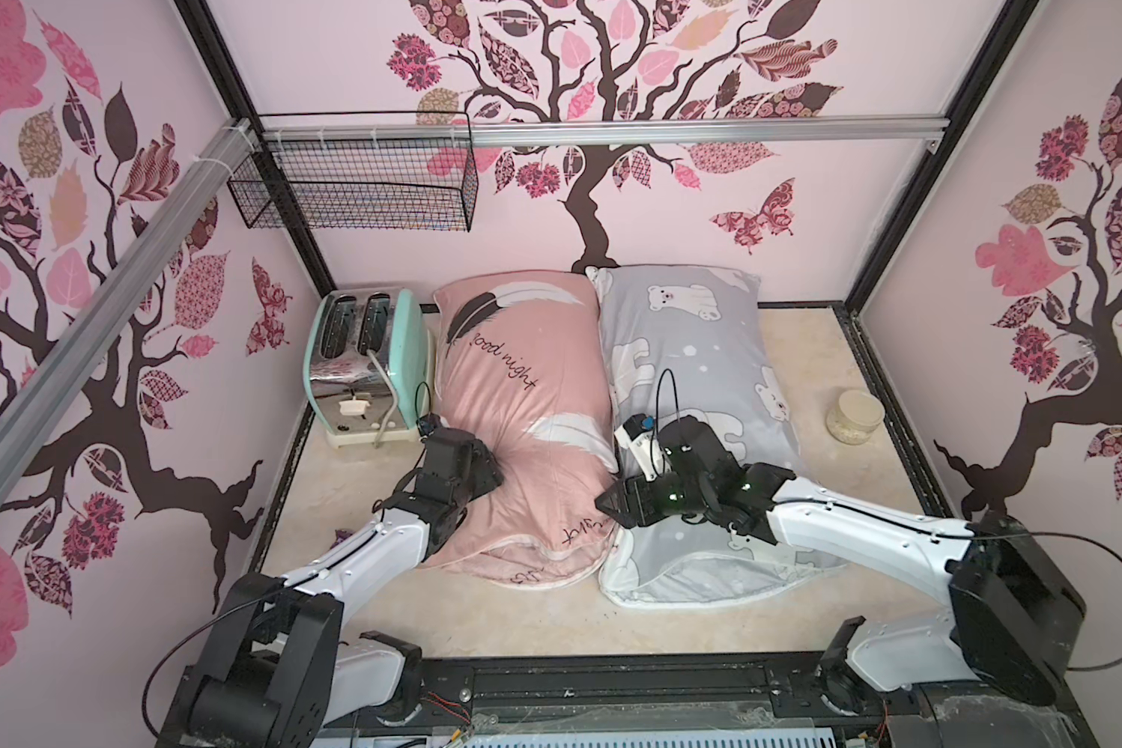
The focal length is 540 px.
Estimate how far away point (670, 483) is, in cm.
71.7
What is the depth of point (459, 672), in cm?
76.2
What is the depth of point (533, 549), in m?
0.860
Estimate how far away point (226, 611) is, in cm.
43.6
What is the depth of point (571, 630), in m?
0.814
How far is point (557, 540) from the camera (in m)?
0.806
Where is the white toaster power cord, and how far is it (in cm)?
(389, 416), 94.0 cm
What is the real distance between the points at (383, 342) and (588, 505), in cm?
44.0
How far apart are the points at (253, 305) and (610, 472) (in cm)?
70.0
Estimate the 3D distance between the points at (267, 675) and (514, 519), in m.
0.436
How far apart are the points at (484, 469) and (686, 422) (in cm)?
32.3
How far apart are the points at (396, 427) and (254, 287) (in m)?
0.355
